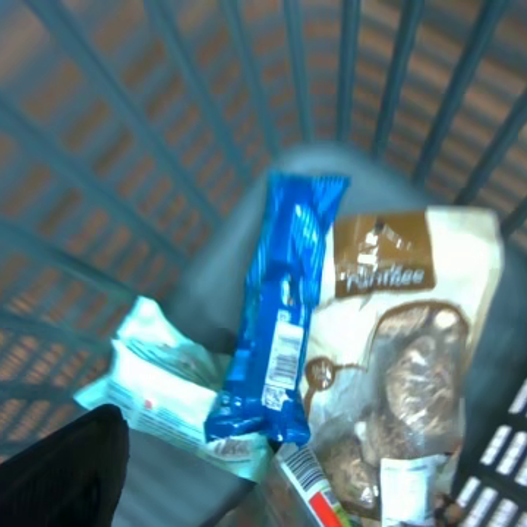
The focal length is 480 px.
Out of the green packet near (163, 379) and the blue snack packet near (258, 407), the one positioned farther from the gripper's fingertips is the green packet.
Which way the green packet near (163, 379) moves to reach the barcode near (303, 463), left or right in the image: right.
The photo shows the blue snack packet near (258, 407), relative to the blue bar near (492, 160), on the left.
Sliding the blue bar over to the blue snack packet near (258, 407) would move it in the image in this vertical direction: down.
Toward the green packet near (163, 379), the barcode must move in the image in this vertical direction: up.
